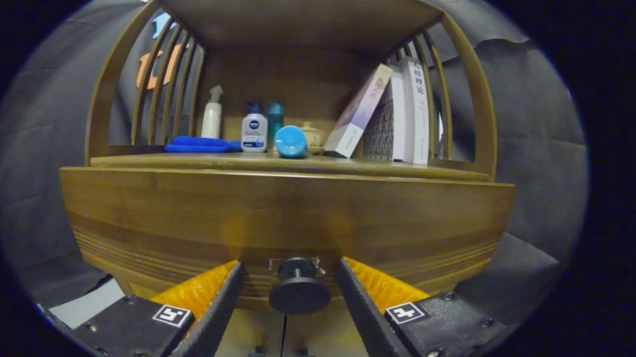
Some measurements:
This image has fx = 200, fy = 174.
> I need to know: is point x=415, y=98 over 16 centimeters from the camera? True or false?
true
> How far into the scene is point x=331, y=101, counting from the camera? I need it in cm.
50.9 centimeters
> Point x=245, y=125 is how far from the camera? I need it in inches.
17.4 inches
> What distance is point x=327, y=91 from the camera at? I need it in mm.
502 millimeters
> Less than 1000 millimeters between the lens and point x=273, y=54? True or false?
true
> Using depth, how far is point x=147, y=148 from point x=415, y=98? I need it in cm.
50.8 centimeters
